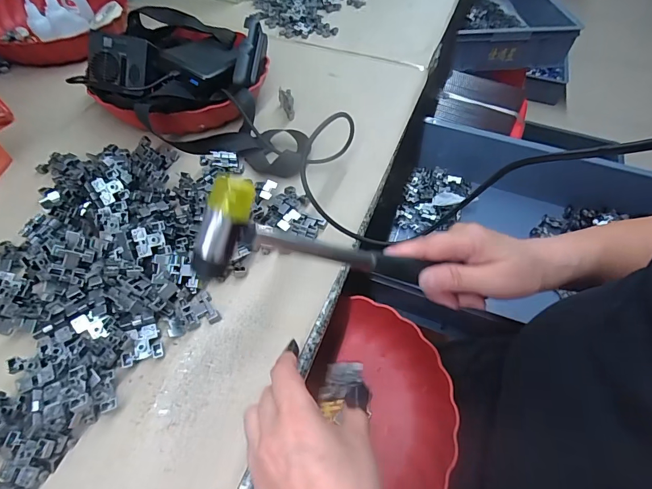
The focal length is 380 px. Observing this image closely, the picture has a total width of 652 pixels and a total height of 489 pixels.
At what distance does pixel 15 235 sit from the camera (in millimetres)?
392

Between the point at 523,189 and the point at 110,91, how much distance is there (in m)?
0.789

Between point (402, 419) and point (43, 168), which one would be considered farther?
point (43, 168)

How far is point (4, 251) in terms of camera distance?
0.379 metres

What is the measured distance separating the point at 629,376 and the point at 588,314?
58 millimetres

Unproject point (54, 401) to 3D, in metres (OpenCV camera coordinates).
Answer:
(-0.199, 0.114, 0.272)

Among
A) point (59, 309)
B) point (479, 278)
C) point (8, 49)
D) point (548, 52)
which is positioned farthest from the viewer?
point (548, 52)

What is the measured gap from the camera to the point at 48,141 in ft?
1.887

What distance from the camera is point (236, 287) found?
36.6 cm

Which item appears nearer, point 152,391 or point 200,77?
point 152,391

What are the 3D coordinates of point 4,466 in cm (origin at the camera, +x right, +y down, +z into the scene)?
(-22.9, 15.8, 26.4)

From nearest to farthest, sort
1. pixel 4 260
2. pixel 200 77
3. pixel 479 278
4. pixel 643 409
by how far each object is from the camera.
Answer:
1. pixel 643 409
2. pixel 479 278
3. pixel 4 260
4. pixel 200 77

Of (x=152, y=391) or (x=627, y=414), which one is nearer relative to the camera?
(x=627, y=414)

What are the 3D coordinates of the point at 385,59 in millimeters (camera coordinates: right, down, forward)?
(102, -319, 652)

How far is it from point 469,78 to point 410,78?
23.14 inches

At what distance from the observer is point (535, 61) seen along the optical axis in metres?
1.159

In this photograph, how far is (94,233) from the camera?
40.4 centimetres

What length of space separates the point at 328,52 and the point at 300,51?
5.0 cm

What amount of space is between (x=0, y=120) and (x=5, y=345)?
364mm

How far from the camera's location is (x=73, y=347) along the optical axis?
0.318m

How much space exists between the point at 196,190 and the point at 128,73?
0.230 m

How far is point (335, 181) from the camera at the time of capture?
0.491 m

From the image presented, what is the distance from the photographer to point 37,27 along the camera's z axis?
0.598m
